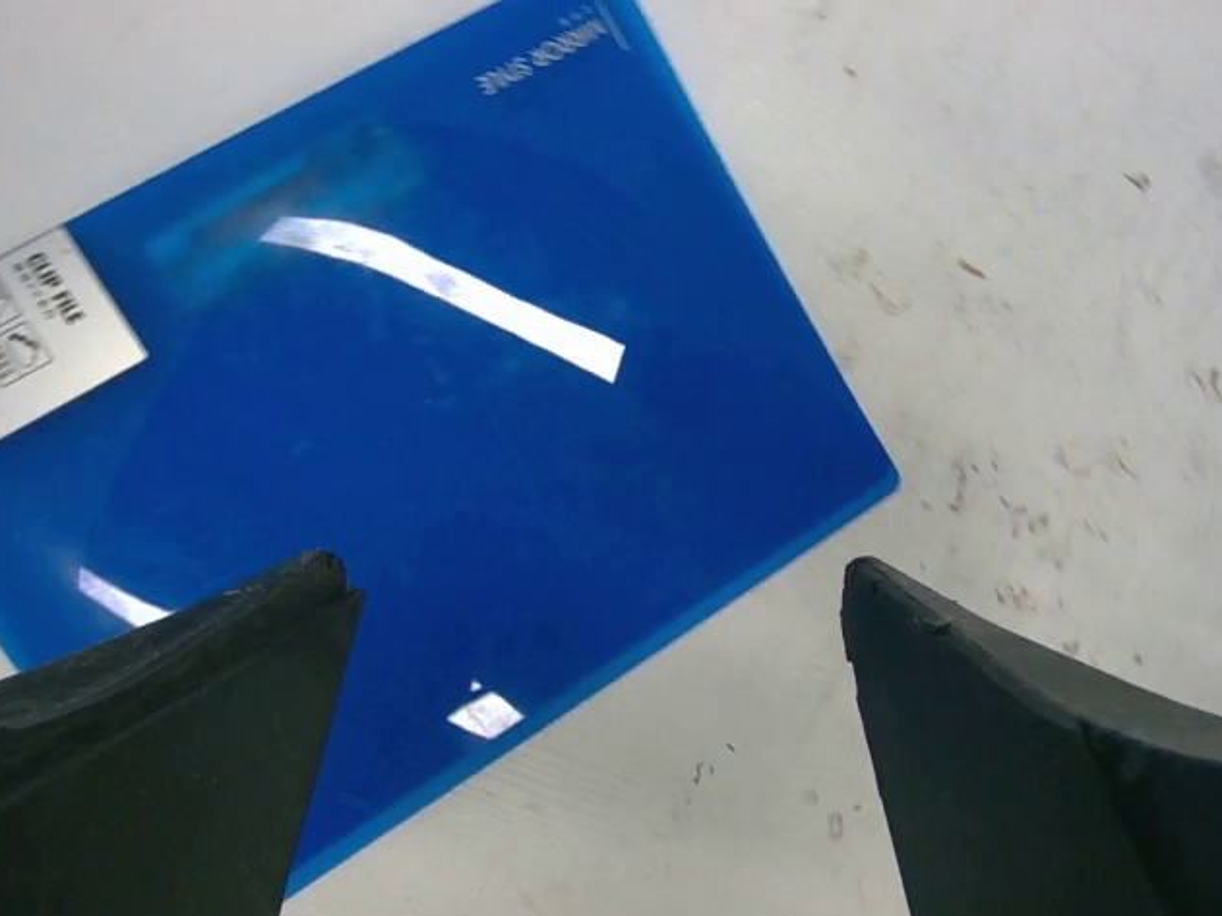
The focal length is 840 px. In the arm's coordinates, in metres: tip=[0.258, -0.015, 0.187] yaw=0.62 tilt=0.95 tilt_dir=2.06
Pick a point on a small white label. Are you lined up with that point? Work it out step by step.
Small white label: pixel (4, 343)
Going straight down, the gripper lands at: (531, 544)
Offset right in the picture ≈ -0.181 m
Offset up in the picture ≈ 0.068 m
Picture right, in the arm's axes = (cos(yaw), sin(yaw)) = (cos(0.62), sin(0.62)) = (0.814, 0.581)
Picture up, in the arm's axes = (-sin(yaw), cos(yaw)) = (-0.581, 0.814)
Move = offset right · picture right + offset up · picture up = -0.181 · (0.814, 0.581) + 0.068 · (-0.581, 0.814) = (-0.187, -0.050) m
Goal = tip + move = (0.258, -0.015) + (-0.187, -0.050) = (0.071, -0.065) m
Length of the move = √((-0.187)² + (-0.050)²) = 0.194 m
Lined up (within 0.02 m)? 0.194 ≥ 0.02, so no
